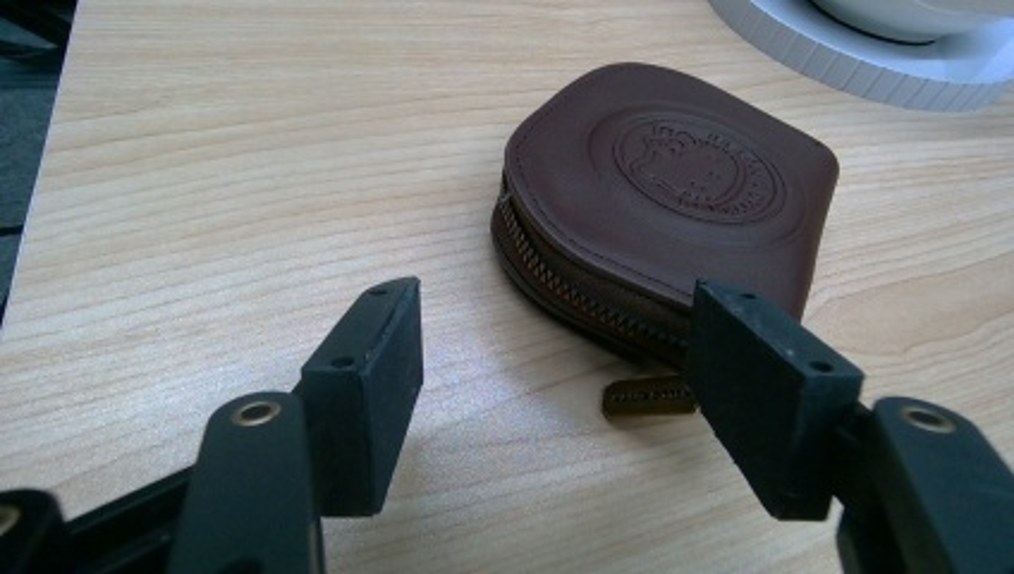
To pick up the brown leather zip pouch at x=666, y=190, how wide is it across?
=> 84mm.
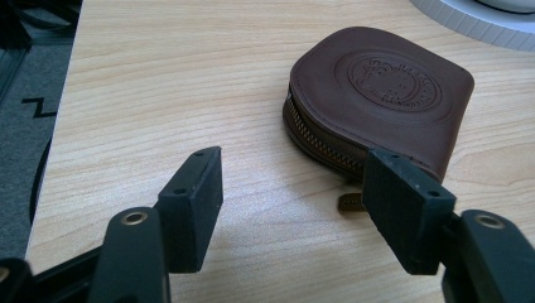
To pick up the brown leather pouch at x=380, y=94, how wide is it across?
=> 83mm.
